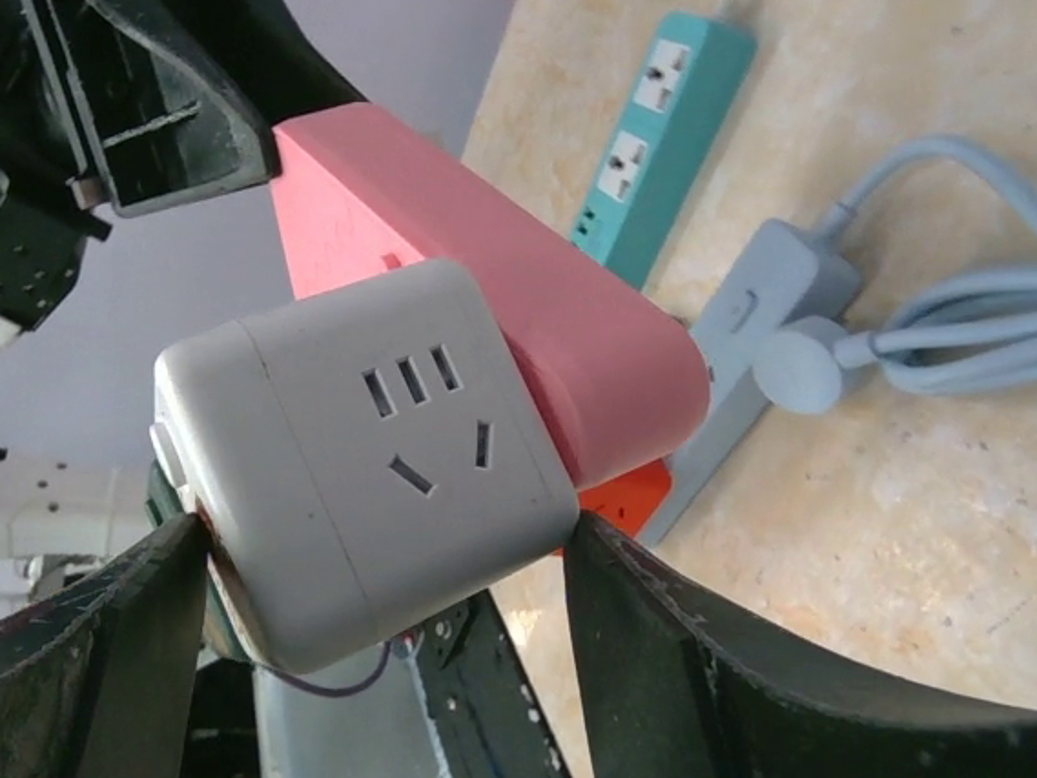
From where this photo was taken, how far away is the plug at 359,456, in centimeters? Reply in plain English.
The distance between the lens and the plug at 359,456 is 12.4 centimeters.
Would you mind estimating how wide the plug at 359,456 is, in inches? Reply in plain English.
The width across the plug at 359,456 works out to 2.2 inches.
